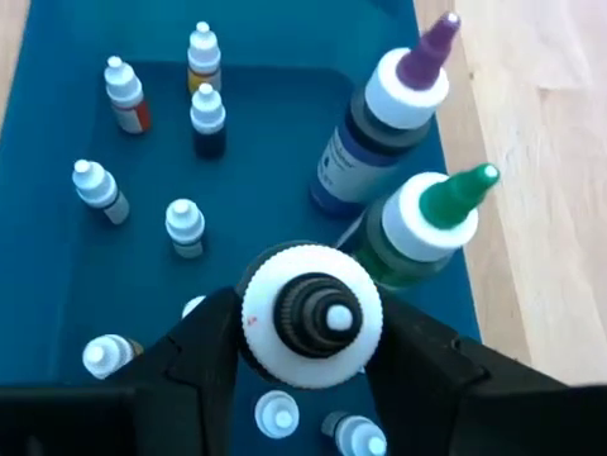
The longest side of the green cap at [452, 196] is approximately 24 mm.
Width-wise, the green cap at [452, 196] comes in at 11 mm.
In terms of distance to the camera, between the bottle at [385, 126] and the black cap at [314, 298] the larger belongs to the bottle.
The picture puts the purple cap at [417, 67] at a depth of 141 mm.
For the bottle at [385, 126], the width is 32 mm.
